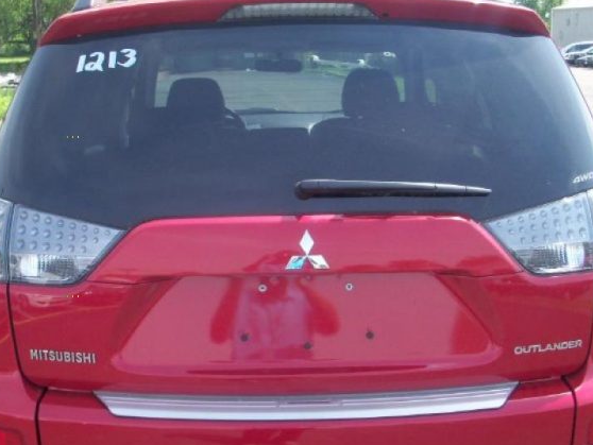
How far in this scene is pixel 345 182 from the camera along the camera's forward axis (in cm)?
225

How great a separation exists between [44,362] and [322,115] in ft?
4.97

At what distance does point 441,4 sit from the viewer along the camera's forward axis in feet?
8.24

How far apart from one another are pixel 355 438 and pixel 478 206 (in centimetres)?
70

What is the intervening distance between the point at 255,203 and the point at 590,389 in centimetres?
105

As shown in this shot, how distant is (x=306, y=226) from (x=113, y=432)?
2.45 feet

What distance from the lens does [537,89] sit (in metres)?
2.51

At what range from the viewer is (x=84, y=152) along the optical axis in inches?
92.8

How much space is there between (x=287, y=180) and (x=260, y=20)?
1.74 ft

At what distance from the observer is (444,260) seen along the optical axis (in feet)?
7.38

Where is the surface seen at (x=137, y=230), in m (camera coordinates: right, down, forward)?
(-0.42, 0.02, 2.23)

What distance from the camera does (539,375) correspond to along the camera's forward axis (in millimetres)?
2337

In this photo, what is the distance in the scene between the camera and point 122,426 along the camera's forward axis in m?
2.24

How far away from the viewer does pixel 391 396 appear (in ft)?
7.47

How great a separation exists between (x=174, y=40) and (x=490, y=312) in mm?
1184

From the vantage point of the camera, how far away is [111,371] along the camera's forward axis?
2.26 m

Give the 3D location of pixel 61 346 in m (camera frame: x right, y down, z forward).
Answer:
(-0.63, 0.33, 2.28)

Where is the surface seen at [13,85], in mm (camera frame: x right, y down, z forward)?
(-9439, -4567, 28415)
